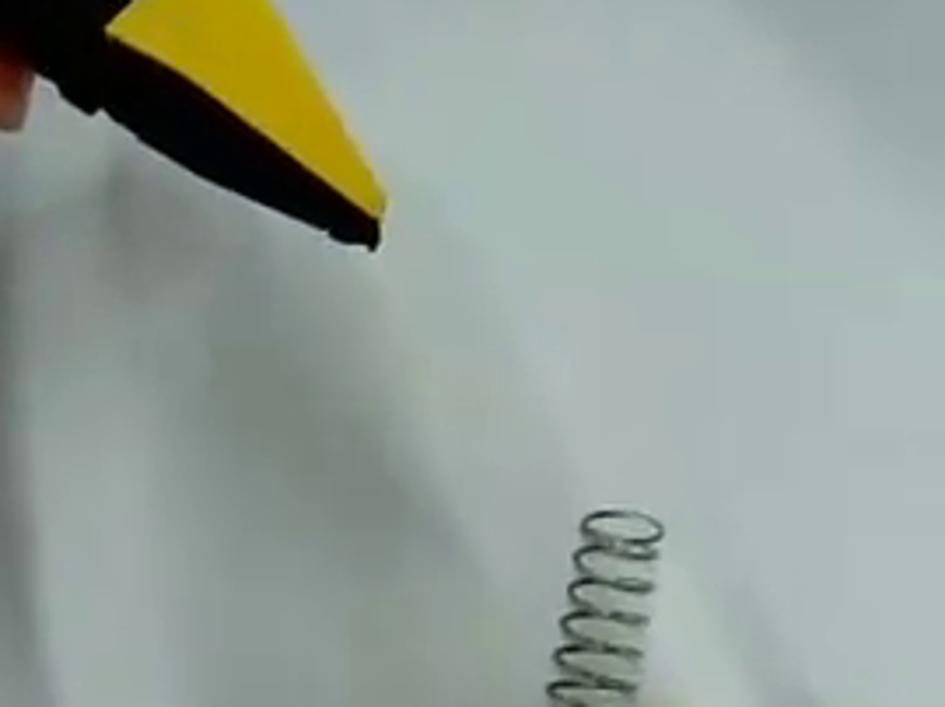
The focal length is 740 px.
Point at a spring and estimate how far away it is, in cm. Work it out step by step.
Pixel: (600, 645)
Edges: (557, 644), (643, 660)
Span in the image = sqrt((643 - 557)^2 + (660 - 644)^2) = 87 px
Actual span ≈ 1.6 cm
Depth = focal length * actual span / span in the image = 740 * 1.6 / 87 = 13.6 cm
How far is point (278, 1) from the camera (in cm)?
24.5
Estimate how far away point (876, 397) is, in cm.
15.8
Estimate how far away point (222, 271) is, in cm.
18.0
